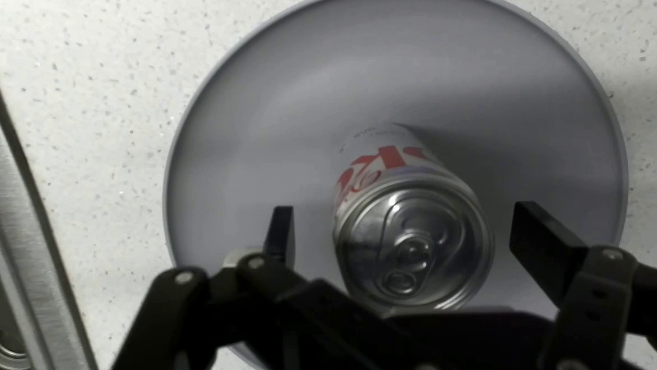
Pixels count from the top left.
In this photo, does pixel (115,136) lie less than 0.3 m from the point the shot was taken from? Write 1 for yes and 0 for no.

1

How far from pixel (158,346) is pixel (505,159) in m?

0.212 m

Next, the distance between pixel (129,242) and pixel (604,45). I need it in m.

0.302 m

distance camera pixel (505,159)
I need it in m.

0.238 m

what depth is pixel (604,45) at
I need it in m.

0.220 m

